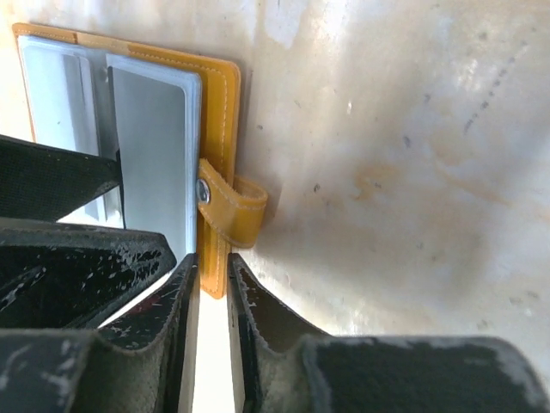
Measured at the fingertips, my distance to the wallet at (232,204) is 0.031m.
